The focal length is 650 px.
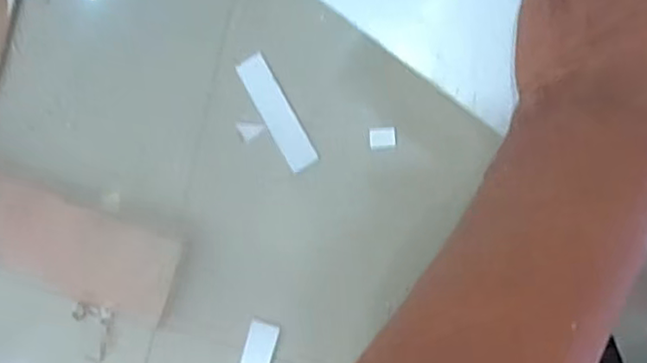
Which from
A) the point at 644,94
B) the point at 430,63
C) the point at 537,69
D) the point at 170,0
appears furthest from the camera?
the point at 170,0

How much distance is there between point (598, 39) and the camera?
0.232 m

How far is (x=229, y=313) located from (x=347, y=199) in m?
0.150

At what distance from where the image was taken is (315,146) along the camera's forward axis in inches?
22.71

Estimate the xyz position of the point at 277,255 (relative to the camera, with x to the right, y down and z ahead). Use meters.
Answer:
(-0.041, 0.066, 0.584)

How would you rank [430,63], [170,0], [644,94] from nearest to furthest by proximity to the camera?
1. [644,94]
2. [430,63]
3. [170,0]

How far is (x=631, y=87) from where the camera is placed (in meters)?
0.222

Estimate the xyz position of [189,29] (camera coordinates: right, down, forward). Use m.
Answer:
(-0.119, -0.135, 0.581)

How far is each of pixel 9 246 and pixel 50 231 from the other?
3.8 cm

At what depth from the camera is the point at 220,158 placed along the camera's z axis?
1.924 ft

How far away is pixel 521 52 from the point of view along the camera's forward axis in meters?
0.256

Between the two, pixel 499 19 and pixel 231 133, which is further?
pixel 231 133

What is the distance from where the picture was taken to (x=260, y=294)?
0.590 metres

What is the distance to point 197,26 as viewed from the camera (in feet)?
1.895

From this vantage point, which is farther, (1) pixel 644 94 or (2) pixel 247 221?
(2) pixel 247 221

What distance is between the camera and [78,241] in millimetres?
598

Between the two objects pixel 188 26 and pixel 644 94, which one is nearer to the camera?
pixel 644 94

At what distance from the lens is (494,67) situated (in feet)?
0.918

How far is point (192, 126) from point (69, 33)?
0.454ft

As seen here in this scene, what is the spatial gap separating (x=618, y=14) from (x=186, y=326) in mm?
476

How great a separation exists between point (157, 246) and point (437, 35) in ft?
1.305

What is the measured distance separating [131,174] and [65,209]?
6.8cm

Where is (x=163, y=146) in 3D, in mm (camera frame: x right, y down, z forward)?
(-146, -32, 594)
